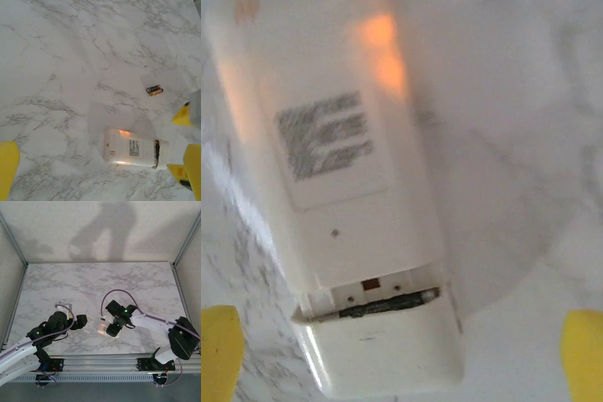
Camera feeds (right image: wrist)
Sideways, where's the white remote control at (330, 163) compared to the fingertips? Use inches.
0.9 inches left

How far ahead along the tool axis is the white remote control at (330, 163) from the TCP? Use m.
0.045 meters

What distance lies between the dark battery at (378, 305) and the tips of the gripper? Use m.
0.043 meters

